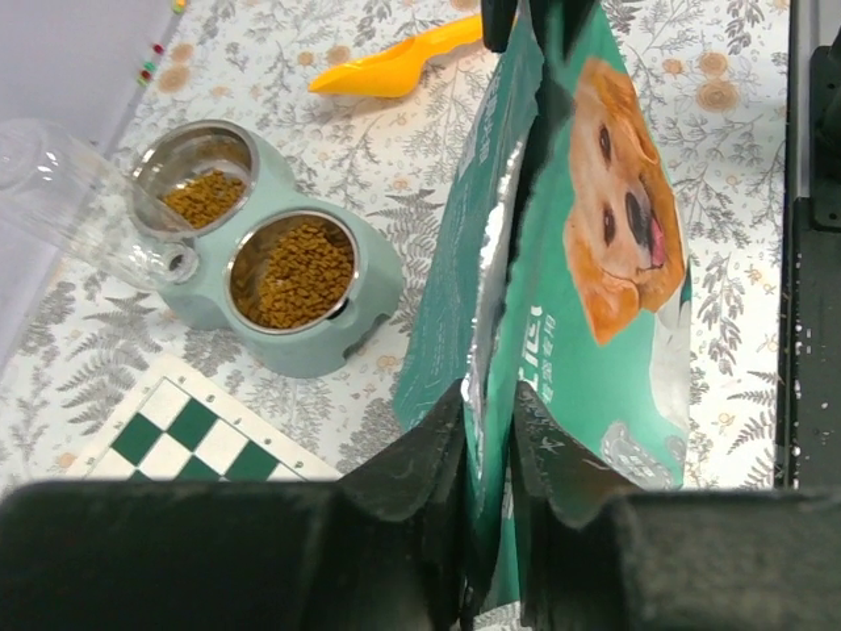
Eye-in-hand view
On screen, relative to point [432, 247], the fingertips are lower.
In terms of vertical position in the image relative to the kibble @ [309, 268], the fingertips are further down.
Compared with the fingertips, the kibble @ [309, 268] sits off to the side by 17 cm left.
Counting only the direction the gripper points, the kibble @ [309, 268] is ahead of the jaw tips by 28 cm.
